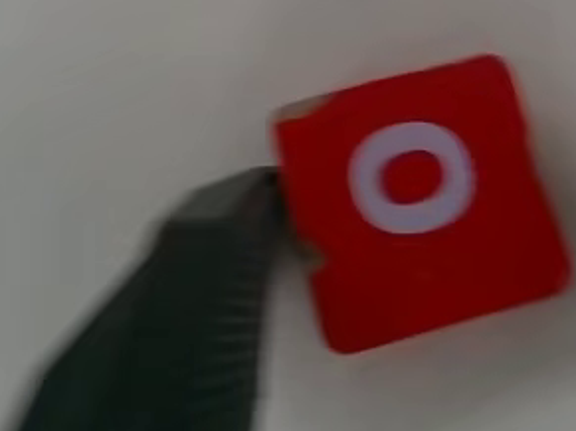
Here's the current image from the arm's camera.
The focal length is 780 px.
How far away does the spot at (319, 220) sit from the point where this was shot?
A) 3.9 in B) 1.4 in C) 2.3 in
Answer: A)
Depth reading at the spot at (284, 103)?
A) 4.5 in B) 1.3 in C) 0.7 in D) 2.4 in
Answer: A)
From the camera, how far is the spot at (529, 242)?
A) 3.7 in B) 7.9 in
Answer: A)
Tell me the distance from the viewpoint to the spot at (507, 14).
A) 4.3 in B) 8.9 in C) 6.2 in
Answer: A)
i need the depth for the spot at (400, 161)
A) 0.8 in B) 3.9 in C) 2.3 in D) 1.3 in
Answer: B)
